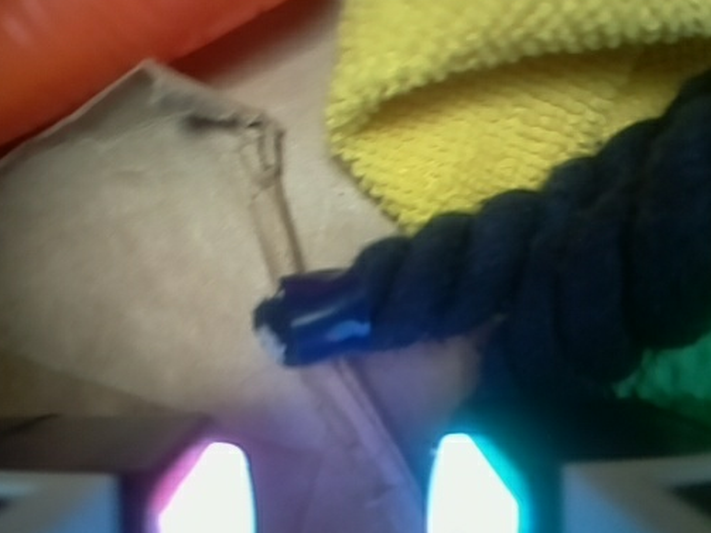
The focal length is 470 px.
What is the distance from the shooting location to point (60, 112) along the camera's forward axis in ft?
0.238

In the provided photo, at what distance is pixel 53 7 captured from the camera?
0.062 m

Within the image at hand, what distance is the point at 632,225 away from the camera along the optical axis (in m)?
0.061

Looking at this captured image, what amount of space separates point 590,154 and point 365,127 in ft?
0.113

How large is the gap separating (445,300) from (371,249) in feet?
0.046

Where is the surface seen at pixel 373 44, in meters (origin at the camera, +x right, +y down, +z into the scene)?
(0.003, -0.030, 0.064)

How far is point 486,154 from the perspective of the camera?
0.074 meters

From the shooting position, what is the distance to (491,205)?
0.234ft

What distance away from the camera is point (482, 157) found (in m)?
0.074

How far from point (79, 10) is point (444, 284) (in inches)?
2.62

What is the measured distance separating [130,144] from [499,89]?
0.204 feet

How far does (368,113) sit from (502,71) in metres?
0.021

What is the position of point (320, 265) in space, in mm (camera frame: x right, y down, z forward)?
(-6, 0, 79)

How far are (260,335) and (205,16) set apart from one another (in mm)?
51

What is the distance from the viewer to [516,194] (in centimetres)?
7.1

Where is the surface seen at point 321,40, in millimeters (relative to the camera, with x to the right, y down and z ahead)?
(-6, -39, 80)

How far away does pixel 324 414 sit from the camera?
0.252 feet

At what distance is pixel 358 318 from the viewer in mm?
71
